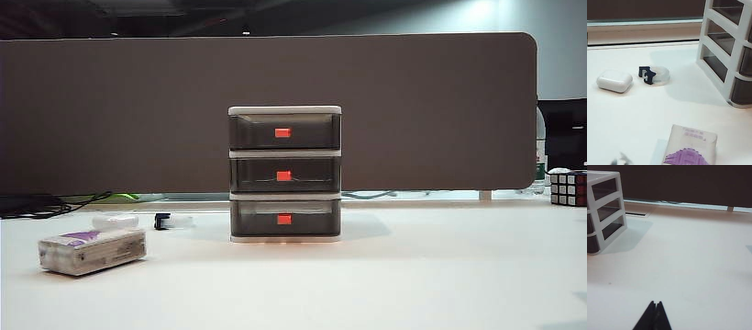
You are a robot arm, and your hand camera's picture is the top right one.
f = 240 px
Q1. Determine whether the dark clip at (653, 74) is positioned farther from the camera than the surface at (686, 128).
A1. yes

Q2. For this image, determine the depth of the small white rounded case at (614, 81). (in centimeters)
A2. 38.1 centimeters

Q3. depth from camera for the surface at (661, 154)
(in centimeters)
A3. 29.0 centimeters

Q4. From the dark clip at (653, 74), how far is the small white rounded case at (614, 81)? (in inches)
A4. 2.9 inches

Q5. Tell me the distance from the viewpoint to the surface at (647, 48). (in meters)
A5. 0.546 meters

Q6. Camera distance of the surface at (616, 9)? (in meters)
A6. 0.629 meters

